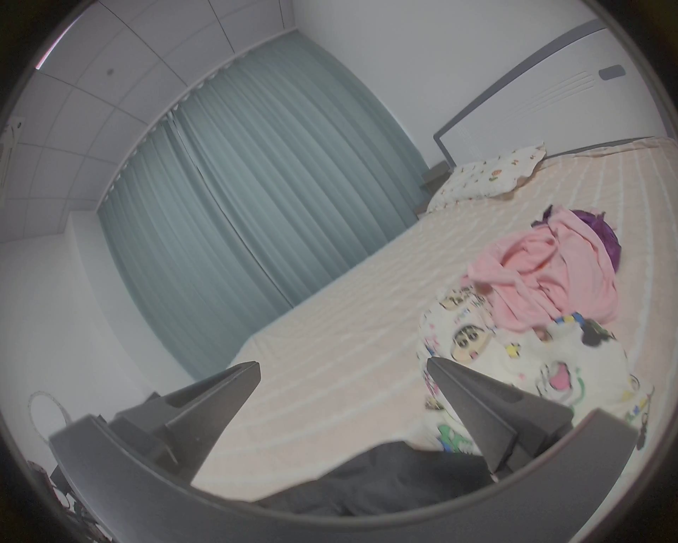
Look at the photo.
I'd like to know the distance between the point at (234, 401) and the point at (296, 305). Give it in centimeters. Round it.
It's about 153 centimeters.
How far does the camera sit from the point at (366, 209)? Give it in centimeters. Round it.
About 144 centimeters.
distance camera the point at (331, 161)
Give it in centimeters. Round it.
The depth is 135 centimeters.
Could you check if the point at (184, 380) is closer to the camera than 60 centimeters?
No
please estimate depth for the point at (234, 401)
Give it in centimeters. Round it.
Around 6 centimeters.
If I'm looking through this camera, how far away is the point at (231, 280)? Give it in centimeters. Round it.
It's roughly 147 centimeters from the lens.
